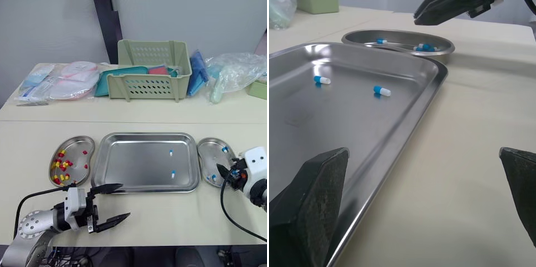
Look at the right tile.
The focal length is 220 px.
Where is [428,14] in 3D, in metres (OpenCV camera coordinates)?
(0.032, -0.147, 0.268)

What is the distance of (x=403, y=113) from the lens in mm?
211

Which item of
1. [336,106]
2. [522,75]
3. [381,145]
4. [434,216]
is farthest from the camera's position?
[522,75]

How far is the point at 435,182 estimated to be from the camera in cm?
14.5

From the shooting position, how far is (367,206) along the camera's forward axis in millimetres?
107

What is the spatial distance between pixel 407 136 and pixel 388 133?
0.038 metres

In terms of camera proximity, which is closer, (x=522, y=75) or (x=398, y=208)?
(x=398, y=208)

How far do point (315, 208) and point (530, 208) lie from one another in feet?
0.241

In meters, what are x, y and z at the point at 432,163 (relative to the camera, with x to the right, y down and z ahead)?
(0.022, 0.022, 0.159)

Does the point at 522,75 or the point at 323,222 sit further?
the point at 522,75

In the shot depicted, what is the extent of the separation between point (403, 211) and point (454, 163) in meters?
0.055

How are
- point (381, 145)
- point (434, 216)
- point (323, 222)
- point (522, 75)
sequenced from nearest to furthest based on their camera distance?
point (323, 222), point (434, 216), point (381, 145), point (522, 75)

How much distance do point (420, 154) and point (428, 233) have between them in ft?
0.206

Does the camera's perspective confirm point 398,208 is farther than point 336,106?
No

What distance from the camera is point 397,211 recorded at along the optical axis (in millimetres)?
127

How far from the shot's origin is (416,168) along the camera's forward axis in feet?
0.508

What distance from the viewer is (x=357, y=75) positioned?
0.285m

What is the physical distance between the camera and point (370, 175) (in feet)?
0.400

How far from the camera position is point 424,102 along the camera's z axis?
0.617ft

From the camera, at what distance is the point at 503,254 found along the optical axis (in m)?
0.103

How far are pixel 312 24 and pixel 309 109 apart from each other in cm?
38.8

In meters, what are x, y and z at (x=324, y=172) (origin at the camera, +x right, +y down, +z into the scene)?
(-0.026, 0.013, 0.073)

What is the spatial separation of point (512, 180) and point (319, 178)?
0.075 meters
